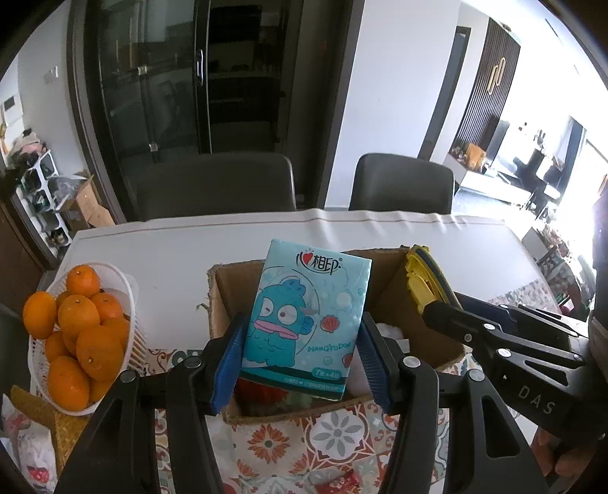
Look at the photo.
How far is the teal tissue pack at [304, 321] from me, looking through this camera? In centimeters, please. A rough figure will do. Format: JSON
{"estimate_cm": 10}
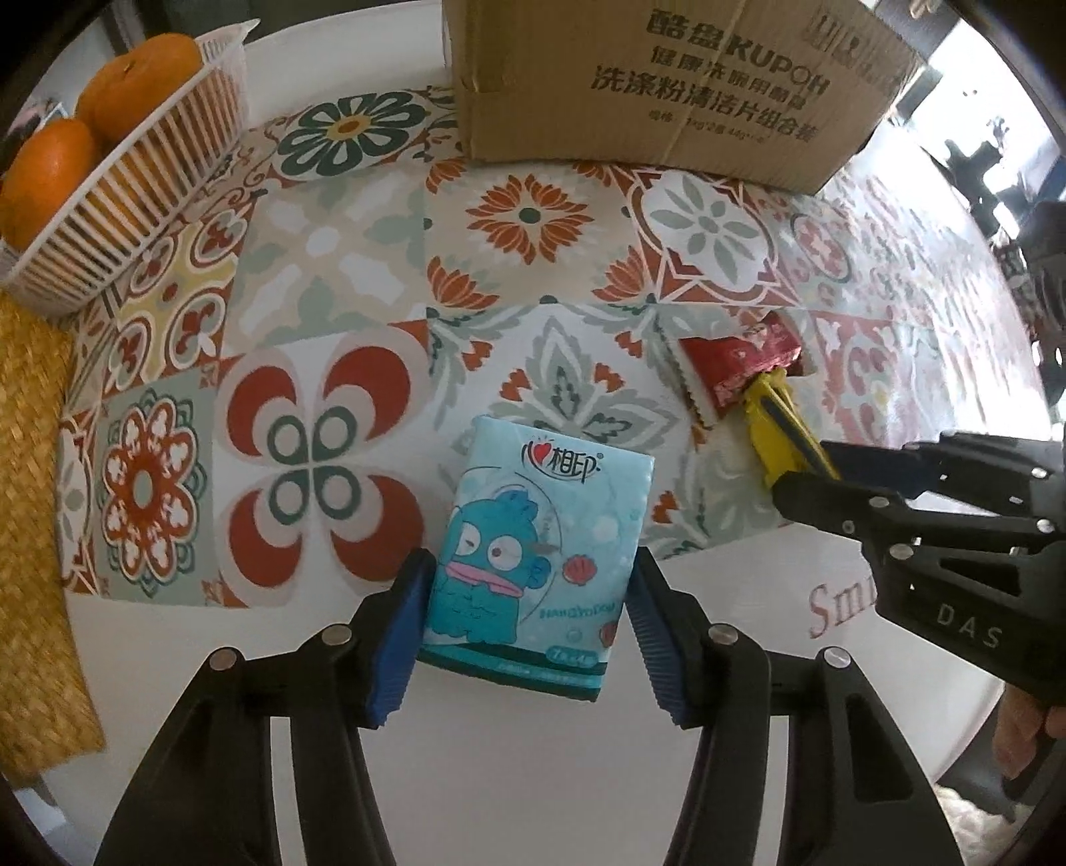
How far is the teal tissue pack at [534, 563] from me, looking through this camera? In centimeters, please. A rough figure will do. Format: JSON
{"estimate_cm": 10}
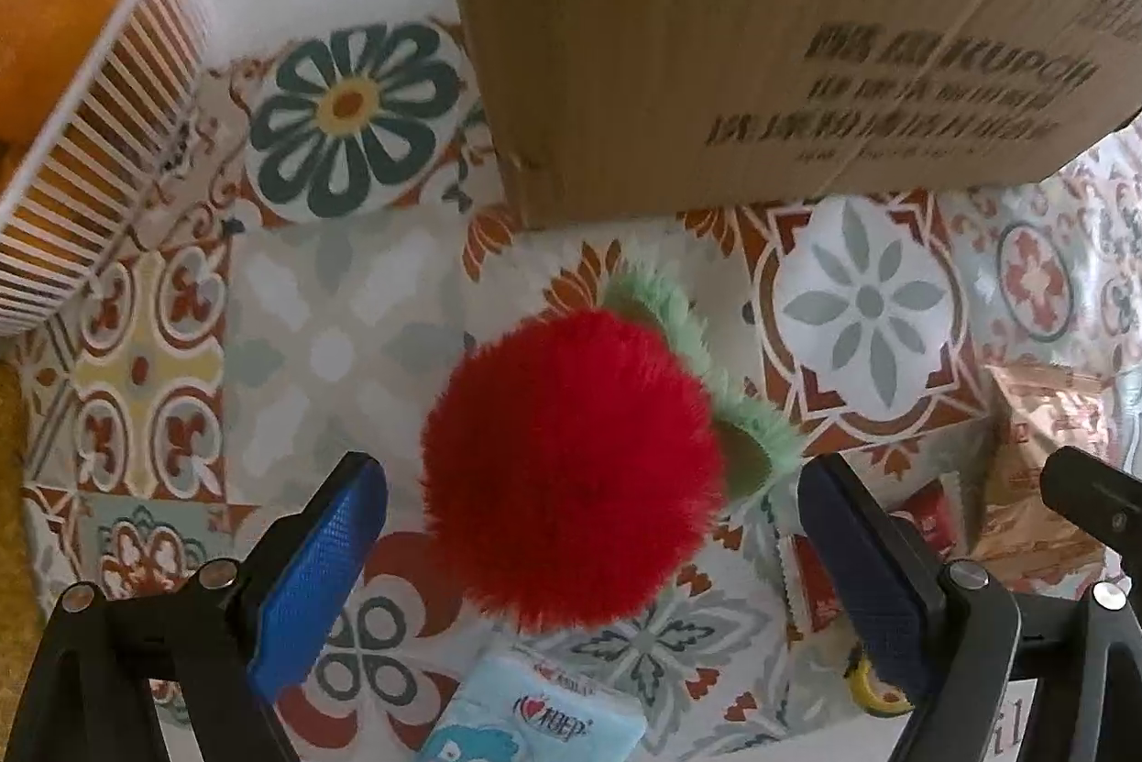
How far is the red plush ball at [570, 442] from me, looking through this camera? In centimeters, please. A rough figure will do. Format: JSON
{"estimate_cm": 10}
